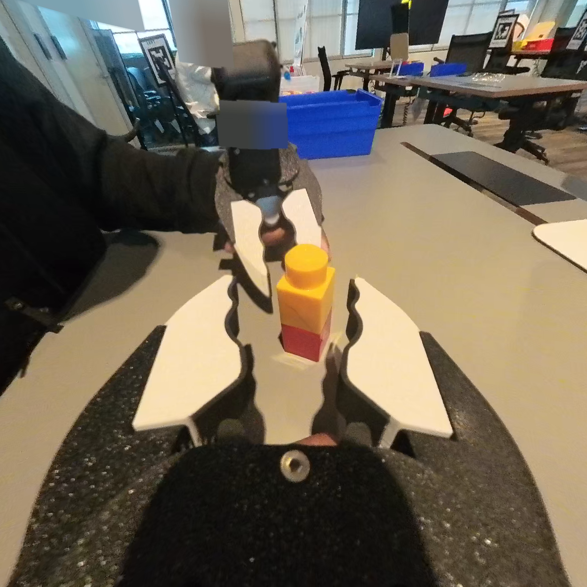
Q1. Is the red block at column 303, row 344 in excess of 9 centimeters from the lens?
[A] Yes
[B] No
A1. A

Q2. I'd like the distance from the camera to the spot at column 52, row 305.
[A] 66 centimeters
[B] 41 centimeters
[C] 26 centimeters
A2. C

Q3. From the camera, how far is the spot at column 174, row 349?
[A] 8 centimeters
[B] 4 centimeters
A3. A

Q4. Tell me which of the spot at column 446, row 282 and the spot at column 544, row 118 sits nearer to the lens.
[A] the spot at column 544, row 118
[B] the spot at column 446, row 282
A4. B

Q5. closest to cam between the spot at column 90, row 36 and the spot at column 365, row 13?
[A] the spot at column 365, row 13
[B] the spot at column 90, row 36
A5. B

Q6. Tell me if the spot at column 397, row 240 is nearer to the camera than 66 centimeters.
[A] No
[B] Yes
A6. B

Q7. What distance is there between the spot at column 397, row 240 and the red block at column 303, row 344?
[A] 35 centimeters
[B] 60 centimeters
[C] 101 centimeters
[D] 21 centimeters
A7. D

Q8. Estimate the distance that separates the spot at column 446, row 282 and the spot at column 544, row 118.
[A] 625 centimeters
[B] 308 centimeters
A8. B

